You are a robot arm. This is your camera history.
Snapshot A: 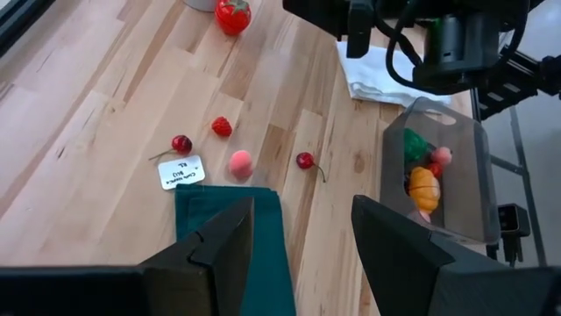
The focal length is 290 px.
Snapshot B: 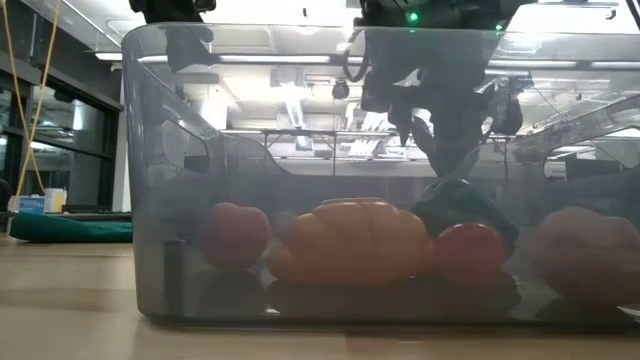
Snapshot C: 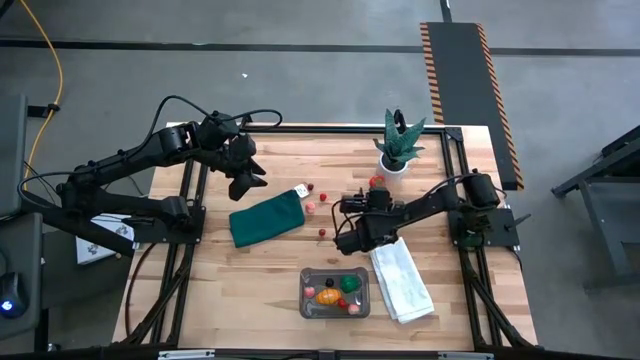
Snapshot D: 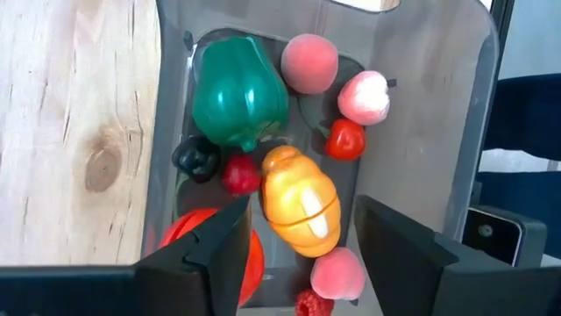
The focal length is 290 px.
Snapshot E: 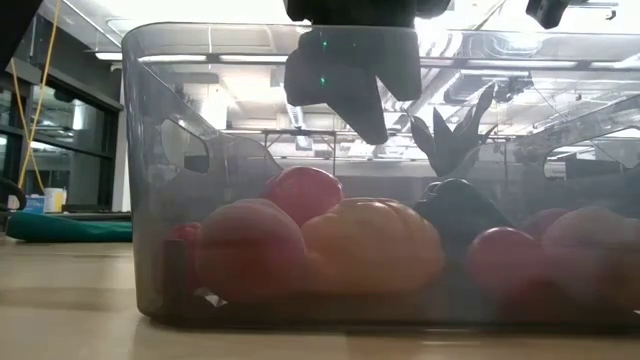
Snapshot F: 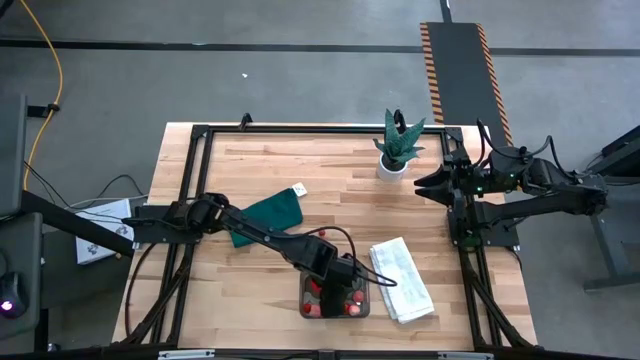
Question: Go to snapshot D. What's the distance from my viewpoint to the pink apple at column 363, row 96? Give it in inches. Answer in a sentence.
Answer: As far as I can tell, the pink apple at column 363, row 96 is 6.5 inches from the camera.

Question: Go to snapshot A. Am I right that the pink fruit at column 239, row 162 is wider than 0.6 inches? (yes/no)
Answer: Yes

